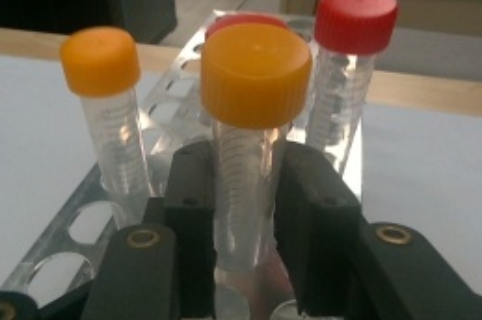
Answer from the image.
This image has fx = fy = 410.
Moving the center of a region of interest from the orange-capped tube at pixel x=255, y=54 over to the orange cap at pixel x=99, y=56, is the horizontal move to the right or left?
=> Left.
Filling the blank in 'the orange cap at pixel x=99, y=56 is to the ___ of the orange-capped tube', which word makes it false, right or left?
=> Right.
